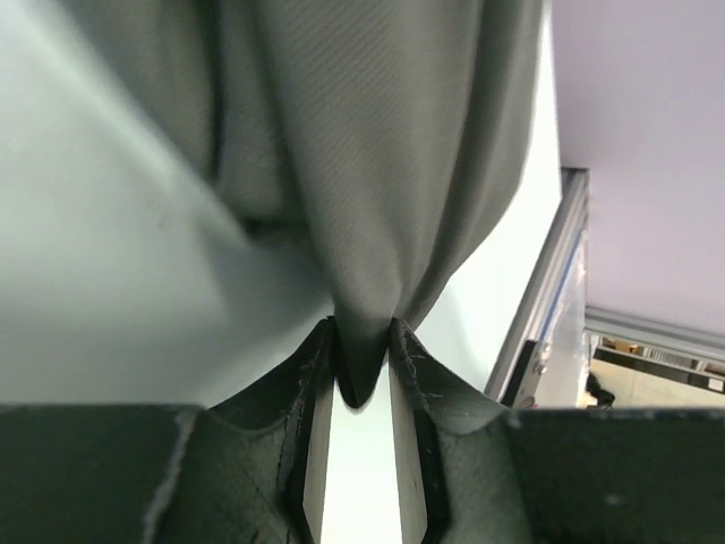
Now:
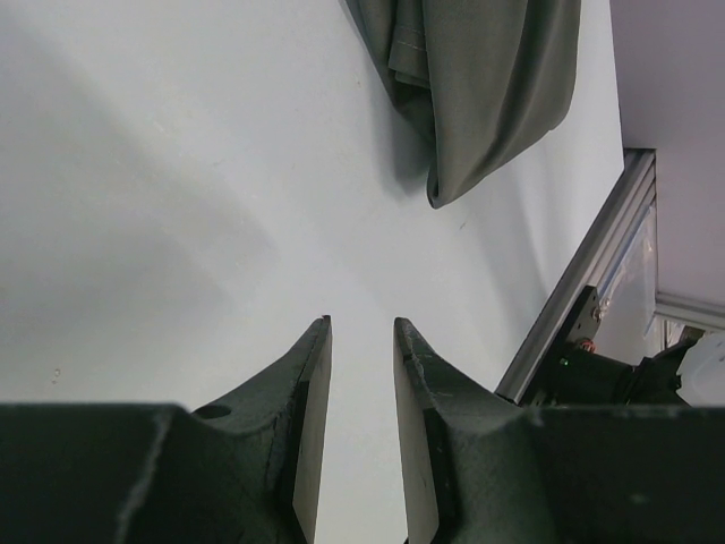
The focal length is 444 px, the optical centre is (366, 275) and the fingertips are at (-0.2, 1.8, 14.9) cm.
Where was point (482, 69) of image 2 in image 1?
[404, 175]
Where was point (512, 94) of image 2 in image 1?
[452, 199]
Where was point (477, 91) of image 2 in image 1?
[395, 210]
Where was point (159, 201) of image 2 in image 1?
out of view
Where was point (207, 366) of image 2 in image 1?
out of view
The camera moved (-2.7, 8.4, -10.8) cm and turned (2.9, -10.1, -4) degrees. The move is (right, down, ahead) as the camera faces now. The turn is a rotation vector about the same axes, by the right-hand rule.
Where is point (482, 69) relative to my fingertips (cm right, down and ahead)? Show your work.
Match in image 1: (404, 175)
Lens distortion: small
Without the rotation = (404, 175) rotated by (-2.9, 10.1, 4) degrees = (490, 201)
Disparity in y = 201 - 69 = 132 px
Pixels from centre = 201 - 275 = -74 px
Depth = (focal length * move down - pixels from centre * move ahead) / disparity = (444 * 8.4 - (-74) * (-10.8)) / 132 = (3729.6 - 799.2) / 132 = 2930.4 / 132 = 22.2 cm
Right of the camera = (x - centre x) * depth / focal length = (482 - 366) * 22.2 / 444 = 5.8 cm
Down from the camera = (y - centre y) * depth / focal length = (69 - 275) * 22.2 / 444 = -10.3 cm
Offset = (right, down, depth) - fingertips = (5.8, -10.3, 22.2) - (-0.2, 1.8, 14.9) = (6.0, -12.1, 7.3) cm
Would the fingertips close on that exact spot? no
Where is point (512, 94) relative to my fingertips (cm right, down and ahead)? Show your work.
Match in image 1: (452, 199)
Lens distortion: small
Without the rotation = (452, 199) rotated by (-2.9, 10.1, 4) degrees = (541, 228)
Disparity in y = 228 - 94 = 134 px
Pixels from centre = 228 - 275 = -47 px
Depth = (focal length * move down - pixels from centre * move ahead) / disparity = (444 * 8.4 - (-47) * (-10.8)) / 134 = (3729.6 - 507.6) / 134 = 3222 / 134 = 24.0 cm
Right of the camera: about 8.0 cm
Down from the camera: about -9.9 cm
Offset = (right, down, depth) - fingertips = (8.0, -9.9, 24.0) - (-0.2, 1.8, 14.9) = (8.2, -11.7, 9.1) cm
Would the fingertips close on that exact spot? no
